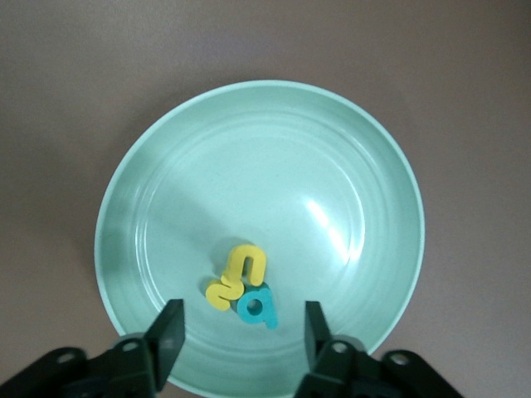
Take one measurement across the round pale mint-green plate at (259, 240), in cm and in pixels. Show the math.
Real span ≈ 19.4 cm
Edge pixels: (94, 239), (424, 239)
Apparent span = 424 - 94 = 330 px
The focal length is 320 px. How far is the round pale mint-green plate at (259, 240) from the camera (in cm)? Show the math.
Depth = focal length × real span / apparent span = 320 × 19.4 / 330 = 18.8 cm
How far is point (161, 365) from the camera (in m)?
0.122
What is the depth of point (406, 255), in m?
0.210
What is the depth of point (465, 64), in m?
0.220
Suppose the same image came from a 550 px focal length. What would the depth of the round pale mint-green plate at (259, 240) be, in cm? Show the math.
Depth = focal length × real span / apparent span = 550 × 19.4 / 330 = 32.3 cm
